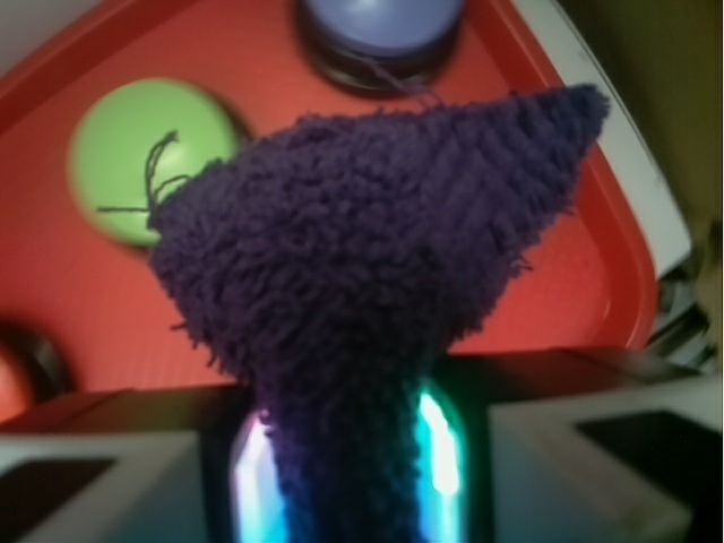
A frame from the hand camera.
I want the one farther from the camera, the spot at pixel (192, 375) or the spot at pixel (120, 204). spot at pixel (192, 375)
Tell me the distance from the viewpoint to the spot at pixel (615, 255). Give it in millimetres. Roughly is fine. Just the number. 193
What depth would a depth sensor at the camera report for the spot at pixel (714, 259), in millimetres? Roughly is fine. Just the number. 193
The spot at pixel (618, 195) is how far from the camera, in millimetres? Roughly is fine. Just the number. 183
